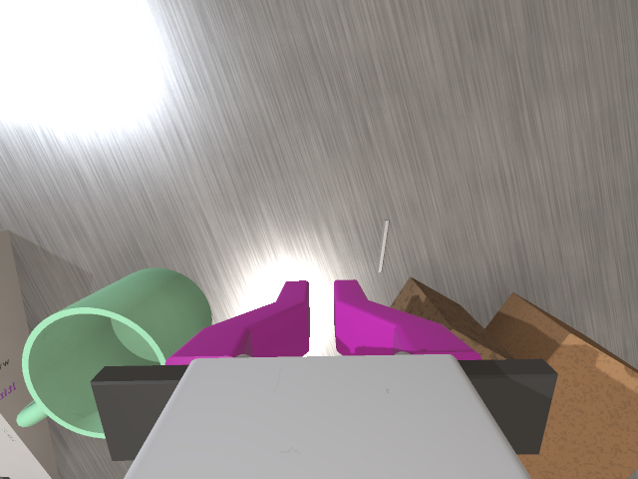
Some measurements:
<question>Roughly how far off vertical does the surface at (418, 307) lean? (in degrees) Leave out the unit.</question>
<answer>0</answer>
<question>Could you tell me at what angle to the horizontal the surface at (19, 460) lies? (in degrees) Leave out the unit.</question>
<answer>17</answer>
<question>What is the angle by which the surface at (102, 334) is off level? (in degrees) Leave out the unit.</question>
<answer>89</answer>
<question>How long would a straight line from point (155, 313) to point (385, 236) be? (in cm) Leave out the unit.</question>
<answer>14</answer>
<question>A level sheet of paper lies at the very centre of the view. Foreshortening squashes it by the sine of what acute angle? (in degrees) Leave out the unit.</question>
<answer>78</answer>
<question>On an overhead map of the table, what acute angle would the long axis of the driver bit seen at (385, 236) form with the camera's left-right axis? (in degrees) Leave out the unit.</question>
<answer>84</answer>
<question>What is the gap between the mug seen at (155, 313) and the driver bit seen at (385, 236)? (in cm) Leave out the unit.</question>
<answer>11</answer>
